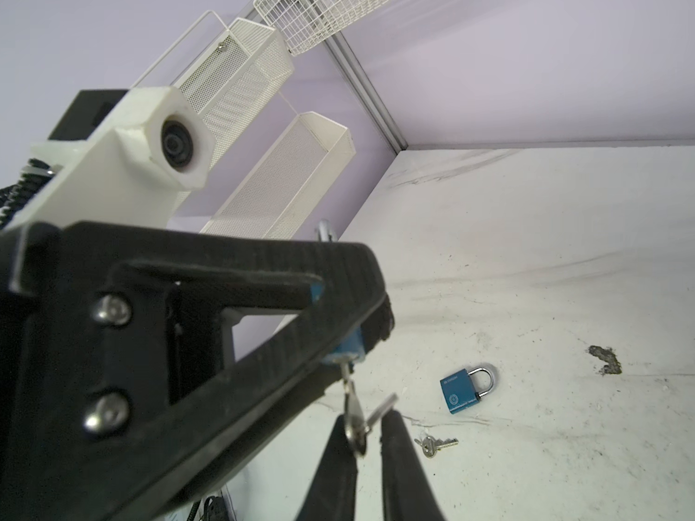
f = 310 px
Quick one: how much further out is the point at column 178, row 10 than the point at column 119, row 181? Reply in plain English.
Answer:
Behind the point at column 119, row 181, at a greater camera distance, sits the point at column 178, row 10, by 38.3 centimetres.
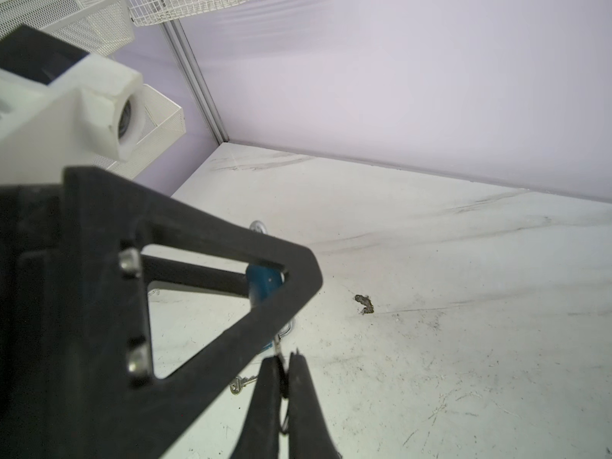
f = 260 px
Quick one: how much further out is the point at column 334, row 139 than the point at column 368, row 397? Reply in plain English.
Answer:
Behind the point at column 368, row 397, at a greater camera distance, sits the point at column 334, row 139, by 27.1 centimetres.
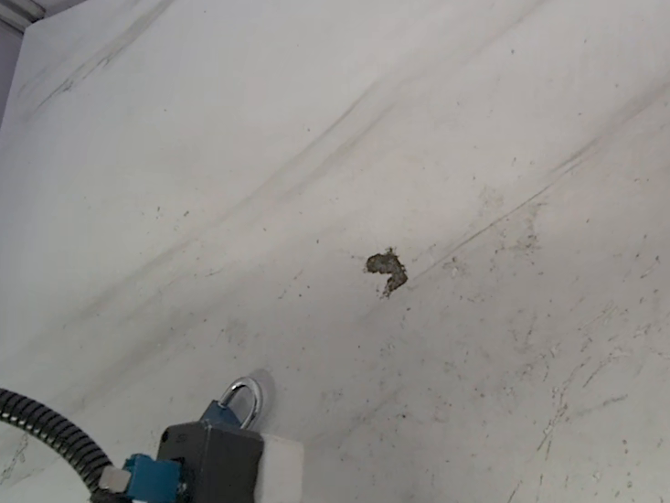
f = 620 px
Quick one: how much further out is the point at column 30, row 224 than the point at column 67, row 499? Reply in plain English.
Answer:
Behind the point at column 67, row 499, at a greater camera distance, sits the point at column 30, row 224, by 15.3 centimetres.
